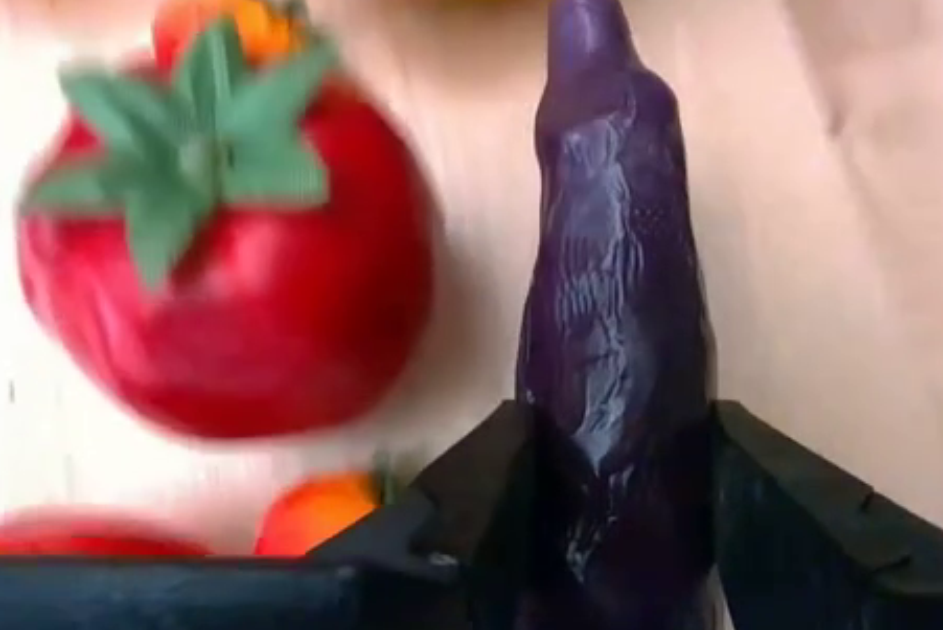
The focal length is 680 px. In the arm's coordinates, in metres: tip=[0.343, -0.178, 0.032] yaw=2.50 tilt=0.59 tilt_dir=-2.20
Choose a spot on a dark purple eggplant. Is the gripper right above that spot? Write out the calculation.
Dark purple eggplant: pixel (619, 614)
Where the gripper would land: (608, 437)
Offset right in the picture ≈ 0.000 m
Offset up in the picture ≈ -0.025 m
Picture right, in the arm's axes = (cos(yaw), sin(yaw)) = (cos(2.50), sin(2.50)) = (-0.801, 0.598)
Picture up, in the arm's axes = (-sin(yaw), cos(yaw)) = (-0.598, -0.801)
Move = offset right × picture right + offset up × picture up = 0.000 × (-0.801, 0.598) + (-0.025) × (-0.598, -0.801) = (0.015, 0.020) m
New position = tip + move = (0.343, -0.178) + (0.015, 0.020) = (0.358, -0.158) m
Distance to move = √(0.015² + 0.020²) = 0.025 m
Lined up (within 0.02 m)? 0.025 ≥ 0.02, so no
